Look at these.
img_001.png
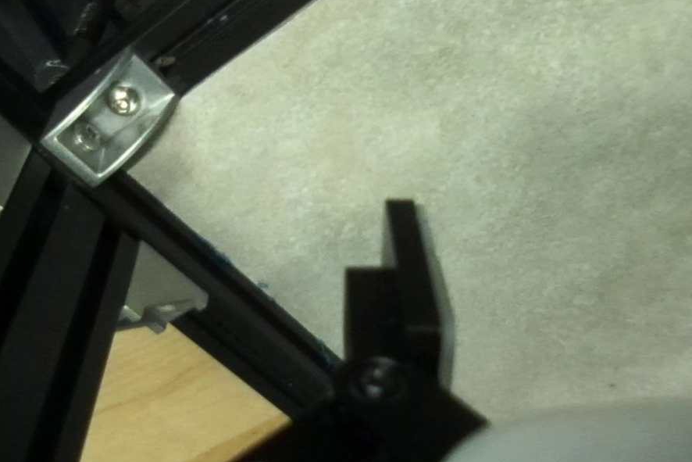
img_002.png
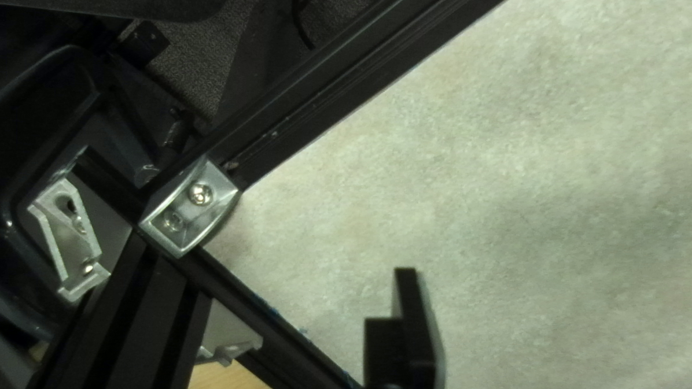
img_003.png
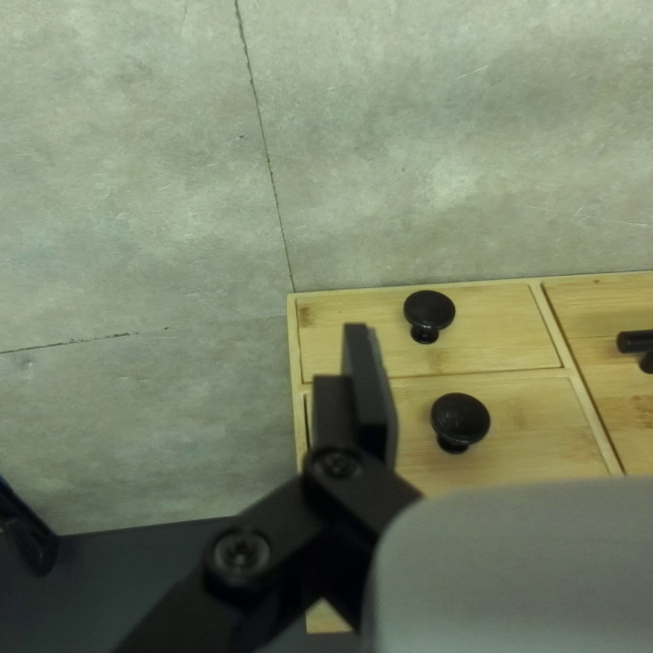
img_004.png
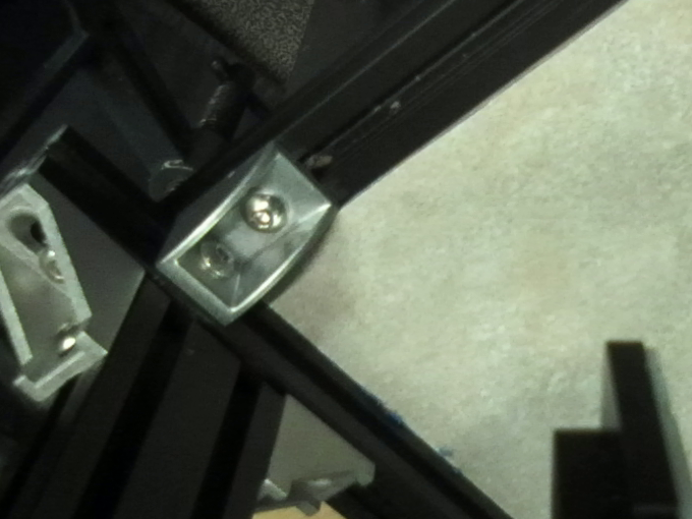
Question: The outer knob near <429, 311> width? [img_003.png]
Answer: 2.9 cm.

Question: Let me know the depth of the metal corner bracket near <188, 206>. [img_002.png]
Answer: 22.6 cm.

